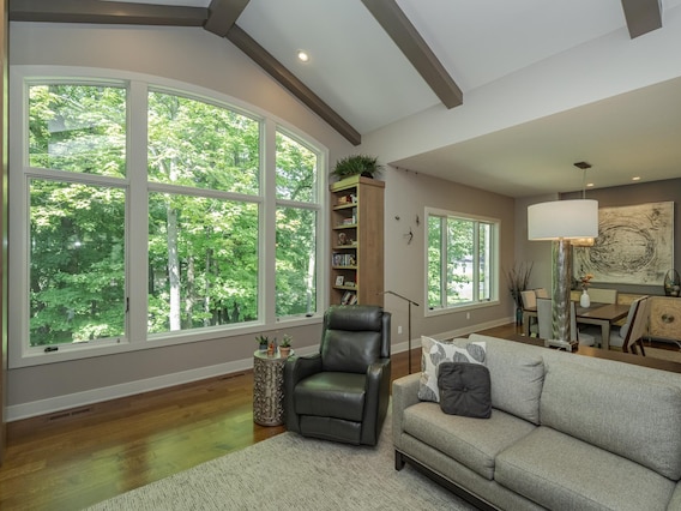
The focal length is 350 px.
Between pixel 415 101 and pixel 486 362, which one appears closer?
pixel 486 362

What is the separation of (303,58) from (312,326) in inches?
137

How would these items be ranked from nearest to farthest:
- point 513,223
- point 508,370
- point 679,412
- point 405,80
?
1. point 679,412
2. point 508,370
3. point 405,80
4. point 513,223

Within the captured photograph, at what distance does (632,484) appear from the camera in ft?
4.98

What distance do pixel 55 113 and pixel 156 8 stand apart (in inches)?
57.3

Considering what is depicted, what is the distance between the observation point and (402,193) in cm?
534

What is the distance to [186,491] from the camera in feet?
6.96

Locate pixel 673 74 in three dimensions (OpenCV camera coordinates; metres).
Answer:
(2.49, -1.35, 2.62)

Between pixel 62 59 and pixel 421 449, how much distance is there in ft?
14.4

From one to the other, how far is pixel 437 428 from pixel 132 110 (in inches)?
156

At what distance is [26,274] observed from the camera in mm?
3111

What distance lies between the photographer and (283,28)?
3949mm

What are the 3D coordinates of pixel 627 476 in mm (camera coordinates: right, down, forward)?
(1290, 993, 1570)

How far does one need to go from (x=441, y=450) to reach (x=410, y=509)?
36 cm

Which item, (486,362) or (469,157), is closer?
(486,362)

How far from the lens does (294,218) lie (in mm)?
4891

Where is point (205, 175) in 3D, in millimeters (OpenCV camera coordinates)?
(-1582, -937, 4106)

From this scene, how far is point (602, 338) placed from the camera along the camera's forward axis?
402cm

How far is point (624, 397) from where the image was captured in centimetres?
176

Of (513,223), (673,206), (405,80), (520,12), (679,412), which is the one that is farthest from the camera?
(513,223)

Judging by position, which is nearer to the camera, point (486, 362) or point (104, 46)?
point (486, 362)

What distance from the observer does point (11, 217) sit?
299 cm

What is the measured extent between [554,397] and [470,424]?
50 centimetres
